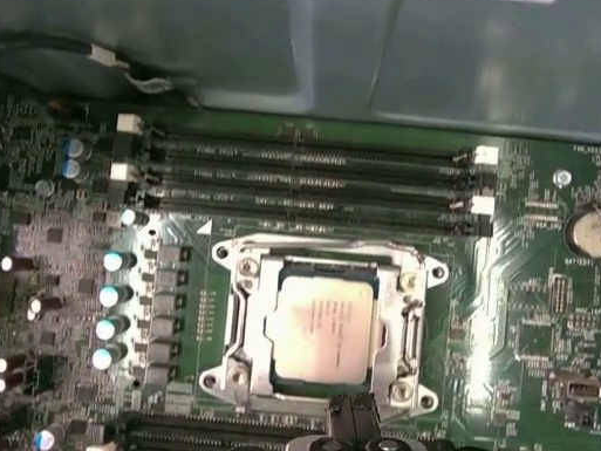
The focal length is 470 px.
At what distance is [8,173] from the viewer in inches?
8.28

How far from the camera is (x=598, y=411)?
194 millimetres

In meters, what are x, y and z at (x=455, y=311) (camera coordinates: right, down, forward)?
(0.067, 0.037, 0.199)

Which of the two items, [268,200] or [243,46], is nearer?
[243,46]

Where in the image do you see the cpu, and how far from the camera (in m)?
(322,325), 0.193 m

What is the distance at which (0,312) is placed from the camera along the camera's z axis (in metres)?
0.20

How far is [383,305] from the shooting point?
0.19 meters

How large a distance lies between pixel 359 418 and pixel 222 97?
0.14 metres

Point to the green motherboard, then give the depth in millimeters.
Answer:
[512, 333], 197 millimeters

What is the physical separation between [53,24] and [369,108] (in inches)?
4.51

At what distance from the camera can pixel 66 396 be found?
20.4 centimetres

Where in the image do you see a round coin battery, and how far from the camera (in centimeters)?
(593, 230), 19.3 centimeters

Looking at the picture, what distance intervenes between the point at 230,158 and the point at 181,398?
10.6cm

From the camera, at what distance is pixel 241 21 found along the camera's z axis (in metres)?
0.13

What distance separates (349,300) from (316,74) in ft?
0.30

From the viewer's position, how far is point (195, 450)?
197 millimetres

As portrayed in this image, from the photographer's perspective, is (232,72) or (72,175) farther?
(72,175)

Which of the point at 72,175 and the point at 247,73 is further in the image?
the point at 72,175

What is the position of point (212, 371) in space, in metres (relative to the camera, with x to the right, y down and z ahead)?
(-0.037, 0.063, 0.200)

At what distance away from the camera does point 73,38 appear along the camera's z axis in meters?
0.16
